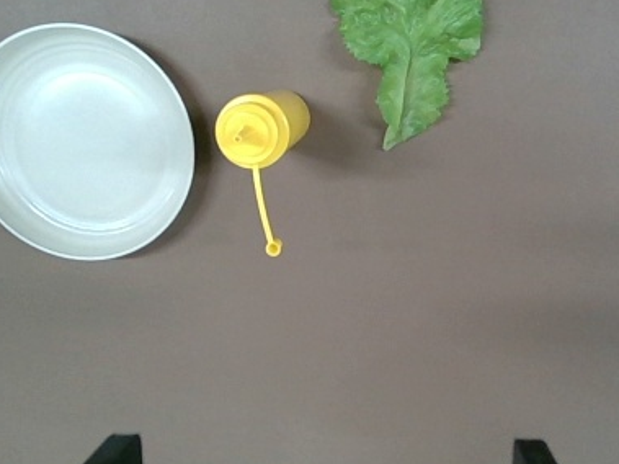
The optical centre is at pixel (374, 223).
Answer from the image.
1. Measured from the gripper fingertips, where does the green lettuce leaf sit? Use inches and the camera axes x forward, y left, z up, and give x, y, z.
(13.2, -1.4, 9.3)
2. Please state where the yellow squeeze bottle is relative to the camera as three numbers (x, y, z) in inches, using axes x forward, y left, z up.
(15.3, 2.8, 2.4)
